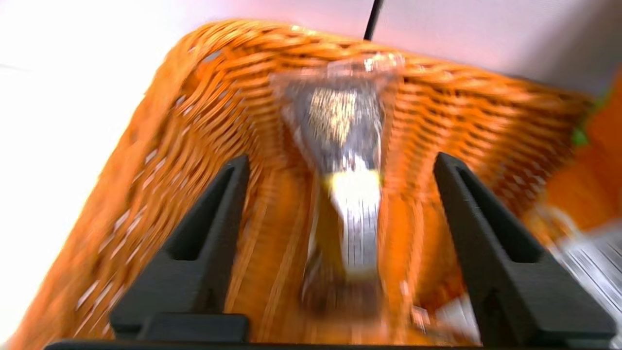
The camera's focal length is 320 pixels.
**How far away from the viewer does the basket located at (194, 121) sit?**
roughly 13.8 cm

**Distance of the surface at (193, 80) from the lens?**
roughly 13.3 cm

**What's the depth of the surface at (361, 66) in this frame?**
roughly 13.3 cm

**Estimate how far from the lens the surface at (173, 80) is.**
roughly 12.7 cm

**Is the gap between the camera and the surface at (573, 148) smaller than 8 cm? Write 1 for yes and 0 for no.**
0

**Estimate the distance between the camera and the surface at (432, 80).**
roughly 14.2 cm

